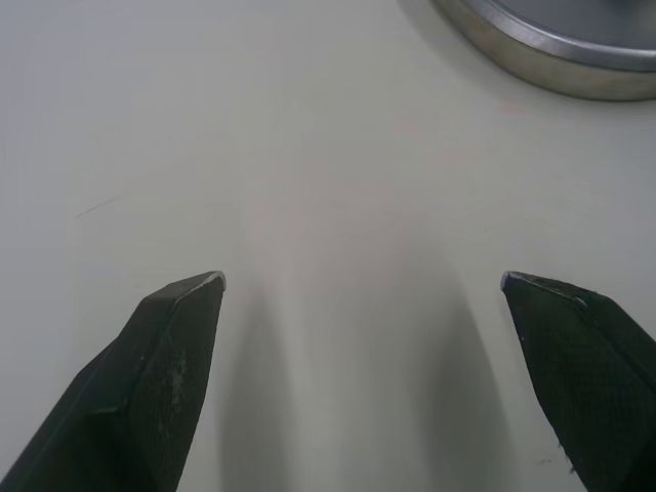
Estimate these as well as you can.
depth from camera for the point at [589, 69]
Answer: 13.1 cm.
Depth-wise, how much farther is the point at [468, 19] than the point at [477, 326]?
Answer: 3.6 cm.
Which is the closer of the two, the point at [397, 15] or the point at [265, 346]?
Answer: The point at [265, 346].
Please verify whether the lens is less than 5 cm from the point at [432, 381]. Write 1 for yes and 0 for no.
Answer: 0
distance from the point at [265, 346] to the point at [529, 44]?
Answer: 13.2 cm.
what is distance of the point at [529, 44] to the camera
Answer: 13.5 cm.
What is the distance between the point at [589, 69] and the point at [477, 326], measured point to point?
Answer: 9.4 cm.
